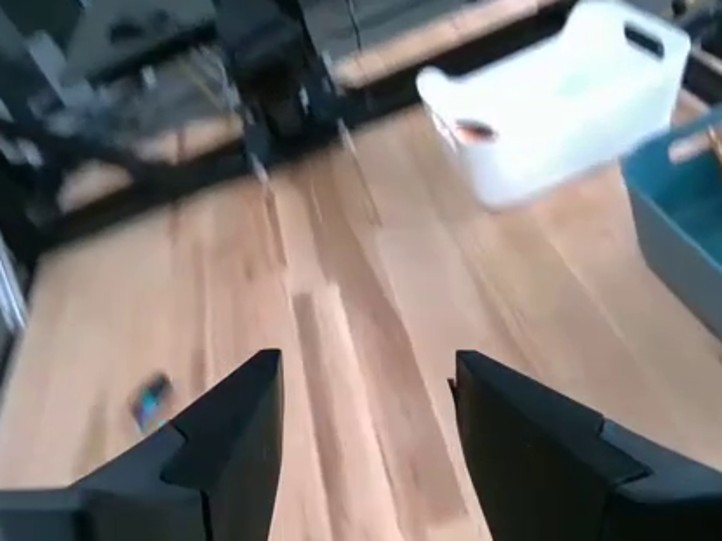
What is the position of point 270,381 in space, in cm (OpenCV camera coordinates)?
(-1.4, 1.8, 8.8)

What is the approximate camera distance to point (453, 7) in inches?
103.06

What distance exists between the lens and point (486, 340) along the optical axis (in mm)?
428

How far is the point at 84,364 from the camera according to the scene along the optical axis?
53.6cm

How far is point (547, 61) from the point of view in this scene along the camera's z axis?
0.558m

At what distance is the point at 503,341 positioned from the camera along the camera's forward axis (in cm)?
42.2

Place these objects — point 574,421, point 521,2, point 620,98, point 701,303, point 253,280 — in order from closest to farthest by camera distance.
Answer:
point 574,421
point 701,303
point 620,98
point 253,280
point 521,2

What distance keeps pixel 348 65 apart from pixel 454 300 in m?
0.447

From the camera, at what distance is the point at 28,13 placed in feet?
5.427

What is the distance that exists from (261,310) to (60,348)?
23.0 cm

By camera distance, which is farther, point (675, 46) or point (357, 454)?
point (675, 46)

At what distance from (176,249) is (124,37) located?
550 millimetres

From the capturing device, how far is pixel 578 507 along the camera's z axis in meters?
0.065

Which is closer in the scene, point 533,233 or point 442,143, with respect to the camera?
point 533,233

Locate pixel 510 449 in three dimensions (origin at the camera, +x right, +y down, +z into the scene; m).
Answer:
(0.021, 0.025, 0.082)

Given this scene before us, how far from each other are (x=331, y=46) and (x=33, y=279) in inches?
92.45

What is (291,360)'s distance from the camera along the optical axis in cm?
46.6
